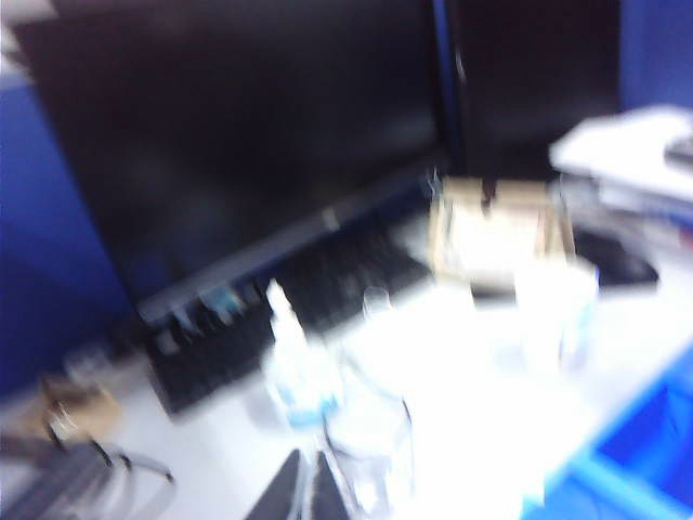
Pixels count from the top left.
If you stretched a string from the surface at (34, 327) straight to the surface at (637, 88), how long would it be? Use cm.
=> 112.8 centimeters
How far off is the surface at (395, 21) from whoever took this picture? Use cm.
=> 76.4 centimeters
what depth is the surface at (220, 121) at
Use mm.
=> 615 millimeters
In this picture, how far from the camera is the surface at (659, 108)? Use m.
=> 0.948 meters
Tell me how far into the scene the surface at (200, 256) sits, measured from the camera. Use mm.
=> 641 millimeters
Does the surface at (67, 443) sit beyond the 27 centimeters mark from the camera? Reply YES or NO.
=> YES
